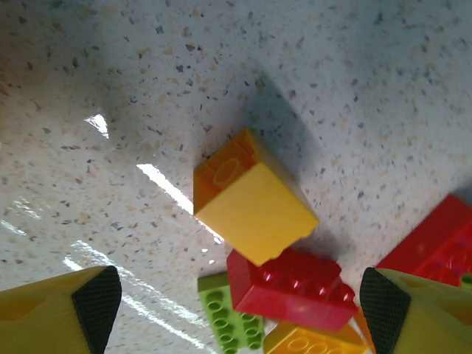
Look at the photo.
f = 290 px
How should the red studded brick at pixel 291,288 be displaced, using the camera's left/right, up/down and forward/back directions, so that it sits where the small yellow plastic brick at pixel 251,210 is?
0.020 m left, 0.040 m up and 0.029 m back

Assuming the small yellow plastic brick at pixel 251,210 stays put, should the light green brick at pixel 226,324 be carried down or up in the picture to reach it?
up

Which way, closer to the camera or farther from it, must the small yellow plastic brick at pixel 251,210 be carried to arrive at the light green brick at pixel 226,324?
farther

